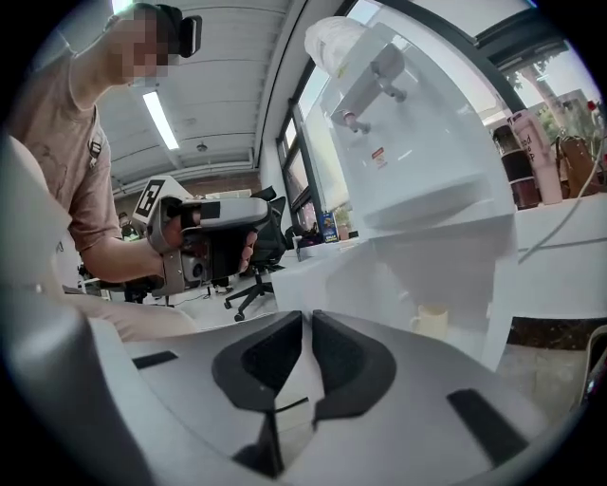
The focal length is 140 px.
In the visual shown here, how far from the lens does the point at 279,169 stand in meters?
2.39

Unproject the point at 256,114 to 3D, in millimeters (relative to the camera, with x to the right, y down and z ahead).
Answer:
(-874, -2210, 1959)

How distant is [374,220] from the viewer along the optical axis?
0.26 metres

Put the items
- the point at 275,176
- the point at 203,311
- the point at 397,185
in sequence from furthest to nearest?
the point at 275,176
the point at 203,311
the point at 397,185

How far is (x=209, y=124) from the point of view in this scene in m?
1.82

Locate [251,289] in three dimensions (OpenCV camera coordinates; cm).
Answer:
(-46.5, 41.5, 114.3)

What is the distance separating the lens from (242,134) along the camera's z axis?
2.33 metres

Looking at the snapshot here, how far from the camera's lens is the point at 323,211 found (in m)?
1.54

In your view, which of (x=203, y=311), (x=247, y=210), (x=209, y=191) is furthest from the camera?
(x=209, y=191)

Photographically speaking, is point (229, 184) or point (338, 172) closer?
point (338, 172)

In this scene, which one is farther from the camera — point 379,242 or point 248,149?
point 248,149

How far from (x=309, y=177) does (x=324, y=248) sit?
0.92m

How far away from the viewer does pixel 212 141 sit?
2243mm

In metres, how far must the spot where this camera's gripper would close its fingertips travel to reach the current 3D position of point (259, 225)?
0.11

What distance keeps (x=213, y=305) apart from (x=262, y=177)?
266.4 centimetres

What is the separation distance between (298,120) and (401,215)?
210.1cm

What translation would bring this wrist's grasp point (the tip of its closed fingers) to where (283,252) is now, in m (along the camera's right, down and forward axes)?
(-0.194, 0.056, 1.115)

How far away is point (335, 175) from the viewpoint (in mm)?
1289

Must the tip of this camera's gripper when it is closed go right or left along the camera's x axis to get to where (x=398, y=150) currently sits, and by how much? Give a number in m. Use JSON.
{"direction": "right", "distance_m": 0.181}

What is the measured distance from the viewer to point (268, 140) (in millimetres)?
2360

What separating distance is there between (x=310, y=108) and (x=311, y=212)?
1.34 m

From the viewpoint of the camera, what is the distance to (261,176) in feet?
9.92

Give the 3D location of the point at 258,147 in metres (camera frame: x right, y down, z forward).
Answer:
(-1.016, -1.966, 2.647)

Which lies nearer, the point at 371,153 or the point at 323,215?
the point at 371,153

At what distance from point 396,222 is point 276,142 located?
2950mm

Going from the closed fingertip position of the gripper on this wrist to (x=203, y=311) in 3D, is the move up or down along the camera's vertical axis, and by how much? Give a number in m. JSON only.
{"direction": "down", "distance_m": 0.603}

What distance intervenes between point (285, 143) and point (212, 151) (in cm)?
165.6
